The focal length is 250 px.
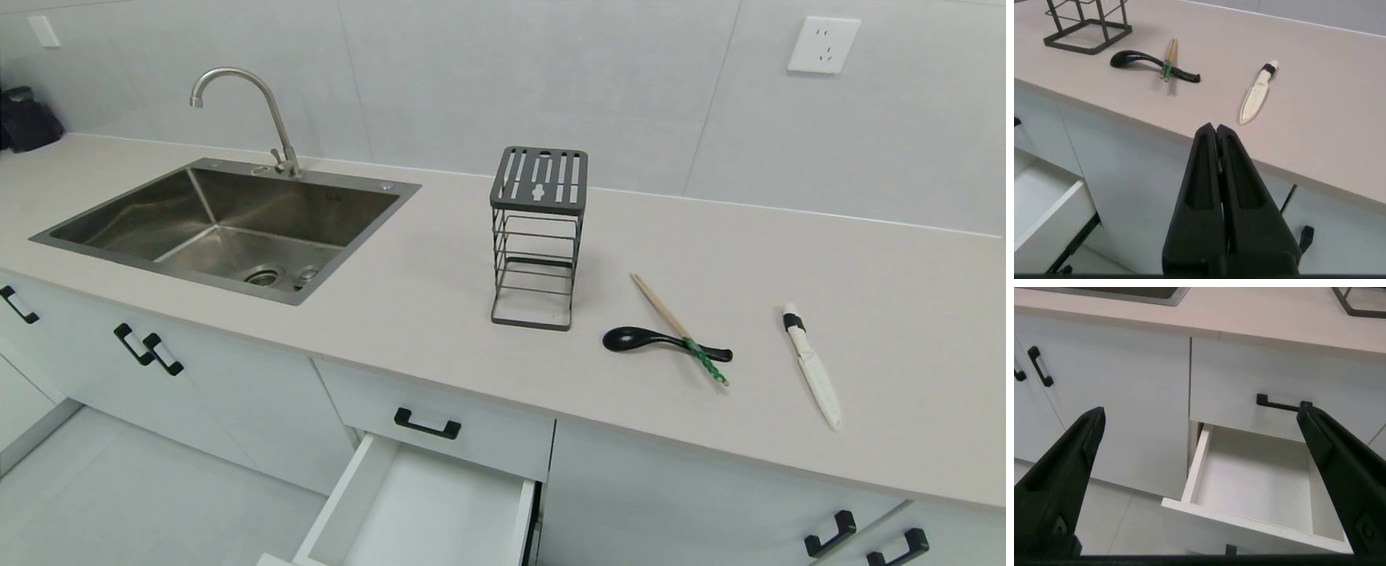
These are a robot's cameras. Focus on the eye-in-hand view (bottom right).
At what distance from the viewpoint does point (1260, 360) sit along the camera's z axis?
1.483 feet

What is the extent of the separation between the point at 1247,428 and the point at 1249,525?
0.214 metres

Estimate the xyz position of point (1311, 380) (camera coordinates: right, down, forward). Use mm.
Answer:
(197, -81, 461)

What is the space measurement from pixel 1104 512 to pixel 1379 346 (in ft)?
3.137

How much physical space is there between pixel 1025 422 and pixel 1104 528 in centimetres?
46.3

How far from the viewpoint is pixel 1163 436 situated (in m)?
0.662

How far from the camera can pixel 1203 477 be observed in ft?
2.263

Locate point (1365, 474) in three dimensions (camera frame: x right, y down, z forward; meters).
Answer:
(0.055, 0.016, 0.087)

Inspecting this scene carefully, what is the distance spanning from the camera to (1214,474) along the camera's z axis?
27.56 inches

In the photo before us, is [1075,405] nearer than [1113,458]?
Yes

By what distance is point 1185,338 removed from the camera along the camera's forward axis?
1.467ft

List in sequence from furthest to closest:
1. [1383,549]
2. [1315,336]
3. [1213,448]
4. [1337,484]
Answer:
[1213,448], [1315,336], [1337,484], [1383,549]

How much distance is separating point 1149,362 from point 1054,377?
27.1 cm

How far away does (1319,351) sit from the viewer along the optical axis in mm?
403

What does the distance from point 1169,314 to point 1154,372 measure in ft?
0.392

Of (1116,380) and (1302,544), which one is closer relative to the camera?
(1302,544)

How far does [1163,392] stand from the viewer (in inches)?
21.77

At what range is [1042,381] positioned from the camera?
24.44 inches

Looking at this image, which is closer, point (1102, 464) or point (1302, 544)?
point (1302, 544)

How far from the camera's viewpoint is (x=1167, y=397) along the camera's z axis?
56.0 centimetres

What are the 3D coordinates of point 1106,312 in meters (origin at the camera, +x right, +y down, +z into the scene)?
(-0.168, -0.204, 0.446)

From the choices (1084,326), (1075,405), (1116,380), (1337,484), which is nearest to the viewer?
(1337,484)

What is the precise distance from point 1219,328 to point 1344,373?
0.731 feet
